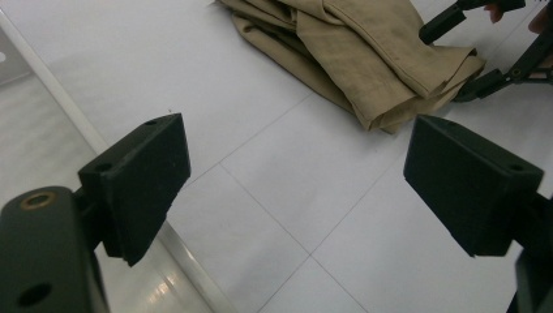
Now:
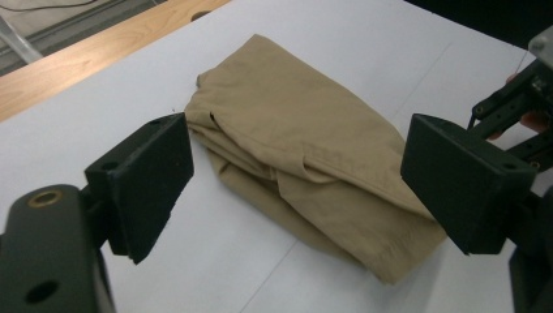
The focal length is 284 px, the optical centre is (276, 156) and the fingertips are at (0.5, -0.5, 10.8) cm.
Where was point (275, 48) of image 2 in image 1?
out of view
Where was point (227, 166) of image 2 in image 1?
[251, 27]
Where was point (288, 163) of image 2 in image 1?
[309, 3]
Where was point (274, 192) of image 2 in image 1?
[292, 46]
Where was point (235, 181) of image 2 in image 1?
[257, 37]
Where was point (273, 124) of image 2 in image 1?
out of view
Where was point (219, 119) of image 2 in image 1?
out of view
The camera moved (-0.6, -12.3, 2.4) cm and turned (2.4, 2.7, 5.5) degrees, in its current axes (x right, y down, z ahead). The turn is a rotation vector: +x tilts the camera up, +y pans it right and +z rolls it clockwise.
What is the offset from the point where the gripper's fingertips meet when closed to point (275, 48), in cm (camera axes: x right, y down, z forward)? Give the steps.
Same point in image 1: out of view, so can't triangulate
Estimated depth ≈ 30.7 cm
Right of the camera = (x - centre x) × depth / focal length = (275 - 276) × 30.7 / 284 = -0.1 cm
Down from the camera = (y - centre y) × depth / focal length = (48 - 156) × 30.7 / 284 = -11.7 cm
From the fingertips = (right, down, depth) - fingertips = (-0.1, -11.7, 30.7) - (0.5, -0.5, 10.8) = (-0.6, -11.2, 19.9) cm
If I closed now, would that point be between the fingertips? no
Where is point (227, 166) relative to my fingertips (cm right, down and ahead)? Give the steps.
Same point in image 1: (251, 27)
Lens distortion: small
Corrected for the turn = (251, 27) rotated by (-2.4, -2.7, -5.5) degrees = (226, 44)
Shift in y = 44 - 166 = -122 px
Pixels from centre = 44 - 156 = -112 px
Depth = (focal length × move down - pixels from centre × move ahead) / shift = (284 × (-12.3) - (-112) × 2.4) / (-122) = (-3493.2 - (-268.8)) / (-122) = -3224.4 / (-122) = 26.4 cm
Right of the camera = (x - centre x) × depth / focal length = (227 - 276) × 26.4 / 284 = -4.6 cm
Down from the camera = (y - centre y) × depth / focal length = (166 - 156) × 26.4 / 284 = 0.9 cm
From the fingertips = (right, down, depth) - fingertips = (-4.6, 0.9, 26.4) - (0.5, -0.5, 10.8) = (-5.1, 1.4, 15.6) cm
If I closed now, would that point be between the fingertips? no
